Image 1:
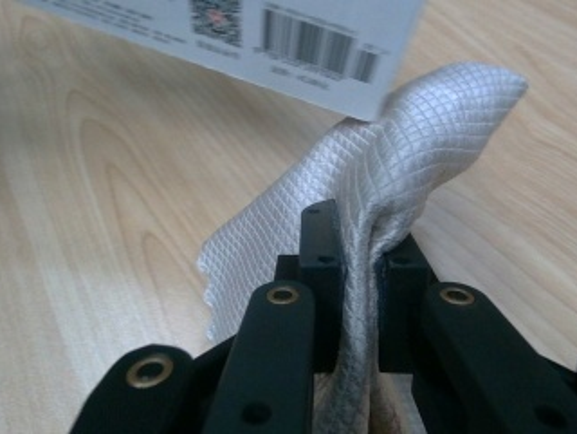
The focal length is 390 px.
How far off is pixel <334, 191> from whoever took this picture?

9.9 centimeters

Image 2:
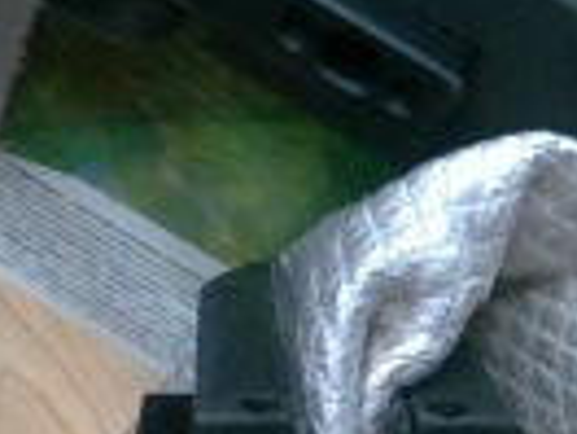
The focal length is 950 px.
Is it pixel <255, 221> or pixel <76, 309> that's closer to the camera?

pixel <255, 221>

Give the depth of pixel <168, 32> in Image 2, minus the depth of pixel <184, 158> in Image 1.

-12.9 centimeters

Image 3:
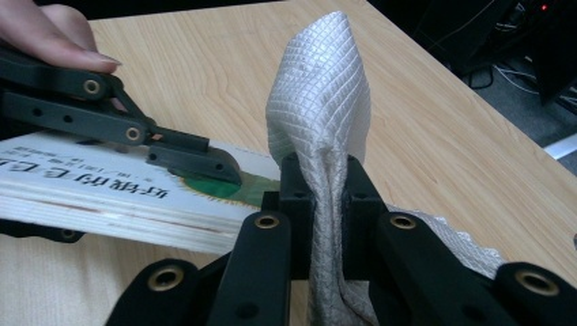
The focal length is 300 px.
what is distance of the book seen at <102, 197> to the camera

11.6 centimeters

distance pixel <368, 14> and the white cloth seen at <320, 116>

54.7 centimeters

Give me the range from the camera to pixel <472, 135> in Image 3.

39.0 centimeters

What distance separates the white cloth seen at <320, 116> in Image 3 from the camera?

9.0 centimeters

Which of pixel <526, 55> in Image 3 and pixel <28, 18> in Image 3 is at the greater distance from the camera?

pixel <526, 55> in Image 3

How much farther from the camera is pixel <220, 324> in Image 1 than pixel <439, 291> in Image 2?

4.7 centimeters

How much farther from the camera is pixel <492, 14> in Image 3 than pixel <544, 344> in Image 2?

110.9 centimeters

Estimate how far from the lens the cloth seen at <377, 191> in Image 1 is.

8.3 centimeters

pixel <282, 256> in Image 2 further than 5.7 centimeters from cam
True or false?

true

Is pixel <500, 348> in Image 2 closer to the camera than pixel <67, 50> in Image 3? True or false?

true

